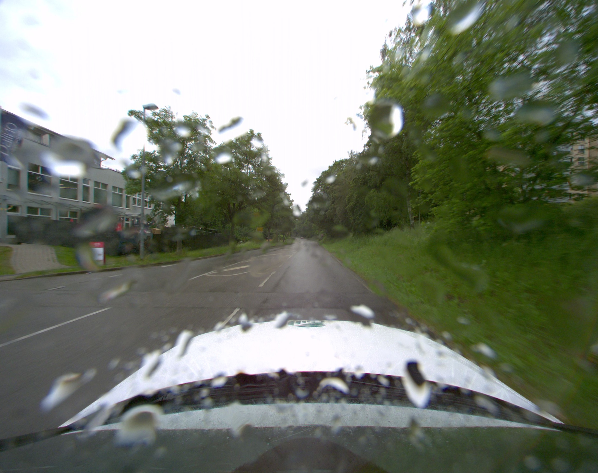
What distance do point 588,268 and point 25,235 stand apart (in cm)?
2758

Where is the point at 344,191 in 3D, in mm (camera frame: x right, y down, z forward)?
(6858, -7149, 36822)

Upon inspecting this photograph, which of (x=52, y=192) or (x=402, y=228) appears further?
(x=52, y=192)

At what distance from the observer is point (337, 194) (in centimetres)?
4137

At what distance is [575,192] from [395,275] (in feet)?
20.4

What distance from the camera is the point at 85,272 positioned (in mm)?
9312

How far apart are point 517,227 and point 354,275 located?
5114mm

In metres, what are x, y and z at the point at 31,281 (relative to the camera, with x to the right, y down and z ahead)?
(-9.30, 1.55, 7.65)

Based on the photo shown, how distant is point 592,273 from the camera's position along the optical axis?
4.33 metres

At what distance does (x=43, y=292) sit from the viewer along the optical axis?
6.22m

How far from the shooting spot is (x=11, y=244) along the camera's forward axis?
15427 millimetres

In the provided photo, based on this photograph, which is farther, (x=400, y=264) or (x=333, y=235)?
(x=333, y=235)

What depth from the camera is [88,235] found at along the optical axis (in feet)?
52.0

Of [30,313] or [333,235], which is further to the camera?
[333,235]

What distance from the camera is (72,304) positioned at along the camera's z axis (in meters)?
5.30

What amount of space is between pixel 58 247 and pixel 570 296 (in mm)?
24081

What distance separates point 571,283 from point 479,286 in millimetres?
1569

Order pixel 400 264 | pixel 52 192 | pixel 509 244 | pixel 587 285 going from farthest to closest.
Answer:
1. pixel 52 192
2. pixel 400 264
3. pixel 509 244
4. pixel 587 285

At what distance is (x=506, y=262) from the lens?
6.09 metres

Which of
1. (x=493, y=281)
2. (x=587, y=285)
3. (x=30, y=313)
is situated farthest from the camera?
(x=493, y=281)

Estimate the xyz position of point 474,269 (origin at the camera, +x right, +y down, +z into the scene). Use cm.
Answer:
(511, 100, 666)

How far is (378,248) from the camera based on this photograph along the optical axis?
17.1 m

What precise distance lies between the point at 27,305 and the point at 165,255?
415 inches
